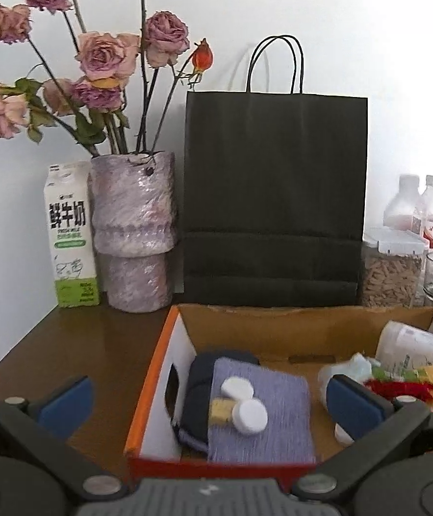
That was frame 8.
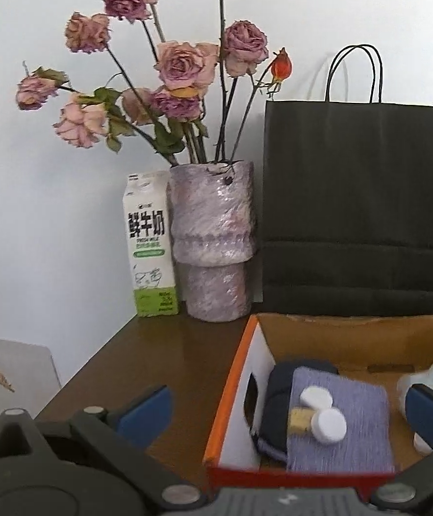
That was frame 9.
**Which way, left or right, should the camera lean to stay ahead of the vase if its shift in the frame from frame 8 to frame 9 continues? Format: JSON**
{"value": "right"}

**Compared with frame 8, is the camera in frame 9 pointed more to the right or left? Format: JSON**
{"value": "left"}

